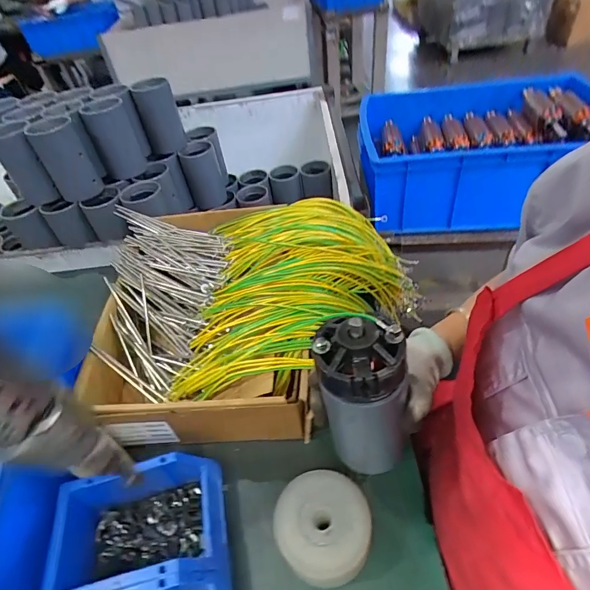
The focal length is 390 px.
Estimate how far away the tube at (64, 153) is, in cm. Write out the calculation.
Edge pixels: (43, 118), (85, 200)
True size ~ 16.7 cm
Apparent size = sqrt((85 - 43)**2 + (200 - 118)**2) = 92 px
Depth = focal length * true size / apparent size = 390 * 16.7 / 92 = 70.8 cm
